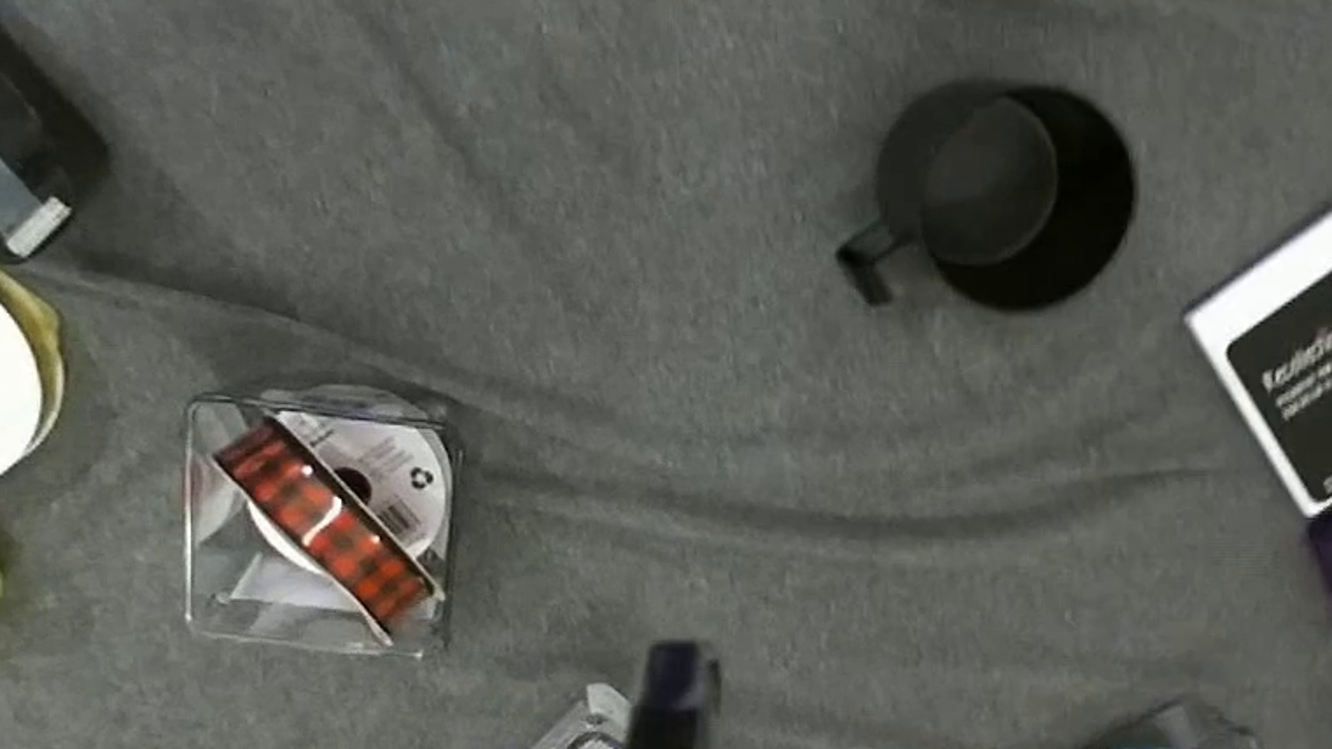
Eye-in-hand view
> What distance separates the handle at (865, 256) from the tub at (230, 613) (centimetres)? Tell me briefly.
About 32.9cm.
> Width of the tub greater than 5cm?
yes
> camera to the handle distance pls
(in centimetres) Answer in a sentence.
It's 53.8cm away.
